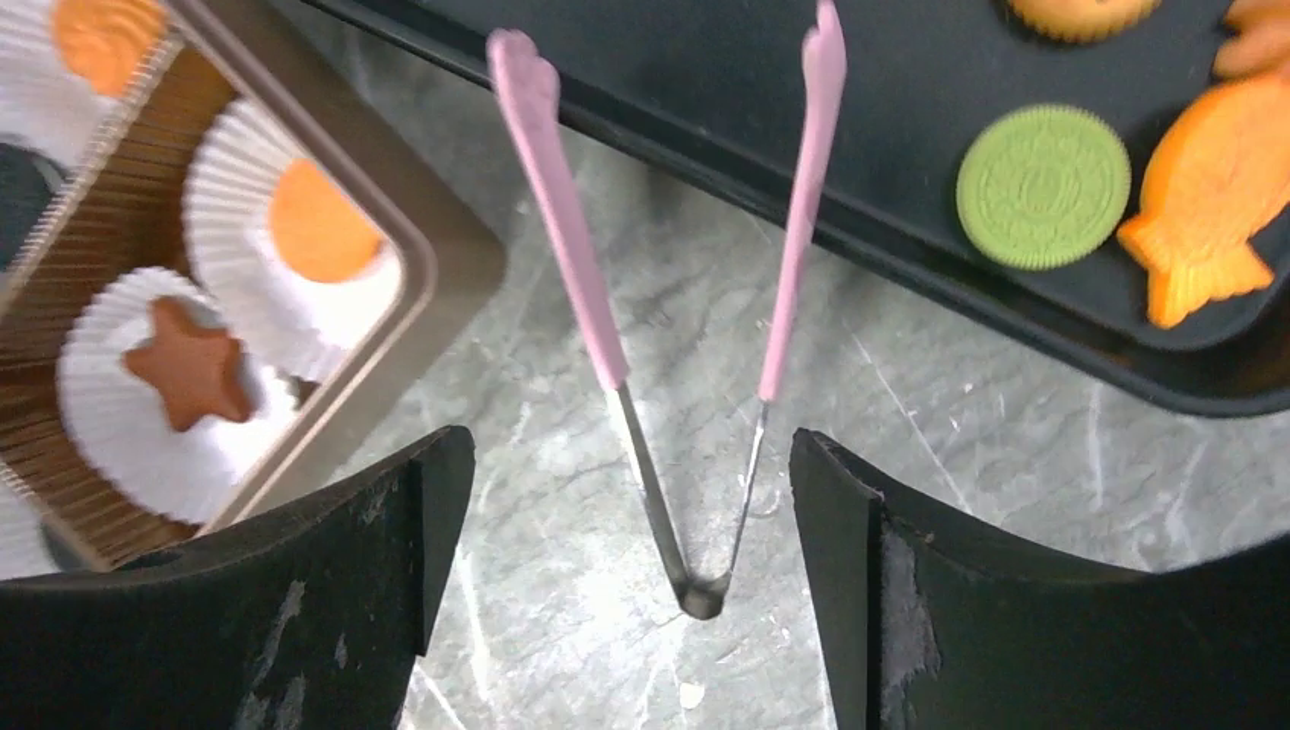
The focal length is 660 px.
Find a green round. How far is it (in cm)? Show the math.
Location: (1044, 186)
Opposite edges: (956, 187), (1131, 187)
Size in the image = 1131 - 956 = 175 px
Real size ≈ 4.5 cm
Depth = focal length · real size / size in the image = 660 · 4.5 / 175 = 17.0 cm
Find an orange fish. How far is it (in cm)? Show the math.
Location: (1210, 198)
Opposite edges: (1202, 95), (1202, 306)
Size in the image = 306 - 95 = 211 px
Real size ≈ 5.5 cm
Depth = focal length · real size / size in the image = 660 · 5.5 / 211 = 17.2 cm
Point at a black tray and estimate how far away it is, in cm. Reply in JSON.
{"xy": [913, 92], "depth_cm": 19.1}
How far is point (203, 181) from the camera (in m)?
0.211
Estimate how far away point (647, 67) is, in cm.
20.2
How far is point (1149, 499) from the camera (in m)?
0.200
